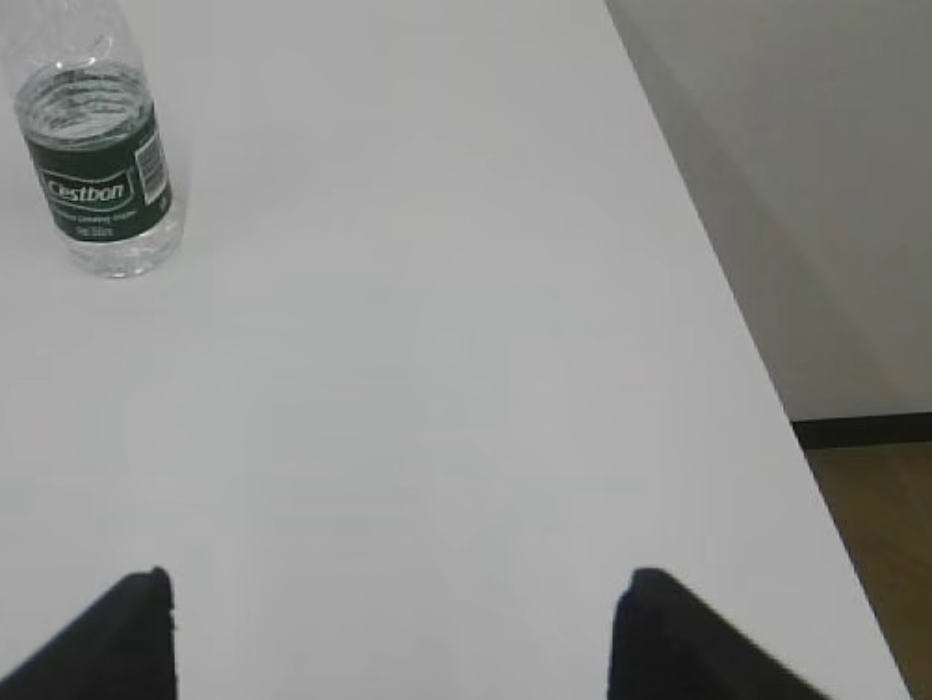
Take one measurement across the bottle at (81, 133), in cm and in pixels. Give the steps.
Actual span ≈ 5.8 cm
Endpoints: (27, 148), (155, 115)
Apparent span = √((155 - 27)² + (148 - 115)²) = 132 px
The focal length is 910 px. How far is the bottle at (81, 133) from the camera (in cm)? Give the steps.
Depth = focal length × actual span / apparent span = 910 × 5.8 / 132 = 40.0 cm
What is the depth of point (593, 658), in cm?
34.8
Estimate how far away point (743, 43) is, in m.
0.770
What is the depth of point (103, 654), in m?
0.092
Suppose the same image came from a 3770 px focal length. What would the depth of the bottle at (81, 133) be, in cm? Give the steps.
Depth = focal length × actual span / apparent span = 3770 × 5.8 / 132 = 165.7 cm
